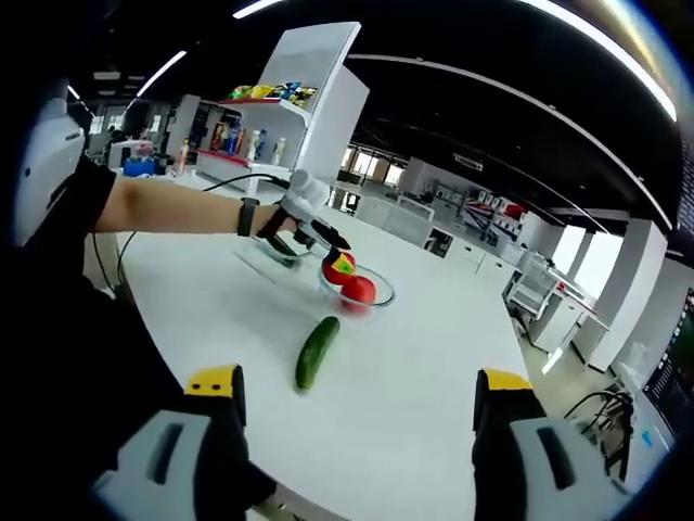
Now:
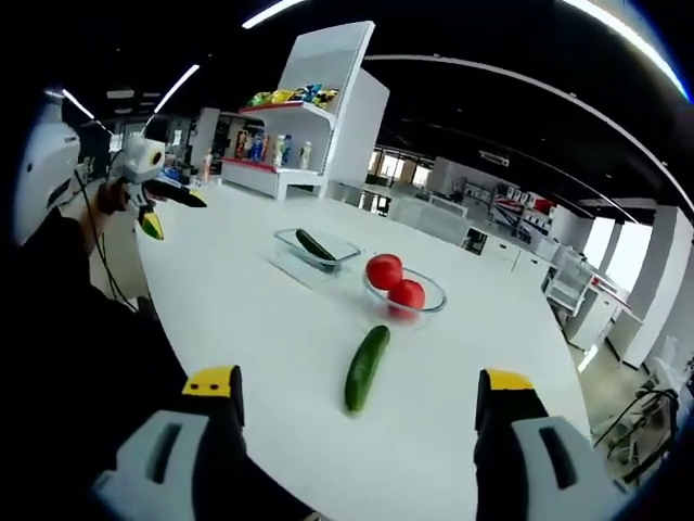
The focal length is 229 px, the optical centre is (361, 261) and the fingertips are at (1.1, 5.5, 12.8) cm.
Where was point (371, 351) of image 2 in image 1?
[321, 338]
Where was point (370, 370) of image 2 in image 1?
[318, 355]
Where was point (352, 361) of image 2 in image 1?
[303, 347]
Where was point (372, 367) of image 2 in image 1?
[321, 352]
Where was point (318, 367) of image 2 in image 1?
[273, 351]
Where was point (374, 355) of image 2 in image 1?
[323, 342]
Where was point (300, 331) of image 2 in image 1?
[260, 319]
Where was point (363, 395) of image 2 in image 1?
[312, 376]
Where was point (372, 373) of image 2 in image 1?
[320, 358]
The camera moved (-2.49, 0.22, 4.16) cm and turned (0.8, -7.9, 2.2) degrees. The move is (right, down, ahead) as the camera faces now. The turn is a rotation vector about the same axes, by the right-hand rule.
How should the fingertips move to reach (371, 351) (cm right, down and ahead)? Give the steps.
Match in image 1: (321, 338)
Lens distortion: too large to triangulate
Depth by eye ≈ 29.0 cm
Right of the camera ≈ 1.3 cm
Down from the camera ≈ 12.0 cm
From the fingertips = (right, down, depth) − fingertips = (1.3, 12.0, 29.0) − (1.1, 5.5, 12.8) = (0.2, 6.5, 16.2) cm
Between the fingers? no
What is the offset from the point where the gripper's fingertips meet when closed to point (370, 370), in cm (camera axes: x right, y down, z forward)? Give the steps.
Match in image 1: (318, 355)
Lens distortion: too large to triangulate
Depth by eye ≈ 26.4 cm
Right of the camera ≈ 1.1 cm
Down from the camera ≈ 13.7 cm
From the fingertips = (right, down, depth) − fingertips = (1.1, 13.7, 26.4) − (1.1, 5.5, 12.8) = (0.0, 8.2, 13.6) cm
Between the fingers? no
